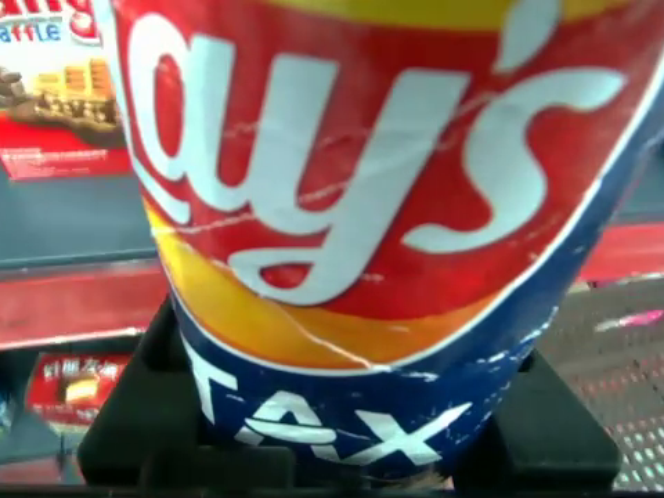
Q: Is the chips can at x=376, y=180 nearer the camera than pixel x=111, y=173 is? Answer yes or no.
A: Yes.
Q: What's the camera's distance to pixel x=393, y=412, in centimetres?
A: 6.6 centimetres.
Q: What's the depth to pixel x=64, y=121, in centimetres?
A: 21.6 centimetres.
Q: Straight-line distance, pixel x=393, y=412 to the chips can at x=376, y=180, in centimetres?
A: 3.8 centimetres.
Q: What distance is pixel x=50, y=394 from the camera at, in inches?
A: 17.4 inches.
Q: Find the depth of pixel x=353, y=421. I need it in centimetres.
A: 6.7 centimetres.
